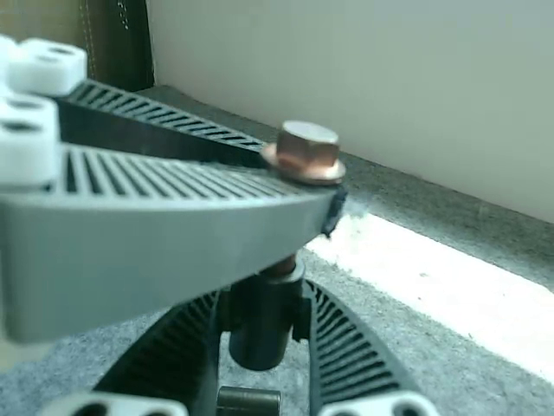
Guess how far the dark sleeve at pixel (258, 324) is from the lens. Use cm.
11.5 centimetres
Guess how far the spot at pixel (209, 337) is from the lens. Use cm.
9.6 centimetres
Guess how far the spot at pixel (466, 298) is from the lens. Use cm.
31.1 centimetres
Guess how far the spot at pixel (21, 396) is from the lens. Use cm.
21.9 centimetres
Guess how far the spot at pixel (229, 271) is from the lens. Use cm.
6.7 centimetres
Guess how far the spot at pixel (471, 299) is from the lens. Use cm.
31.0 centimetres
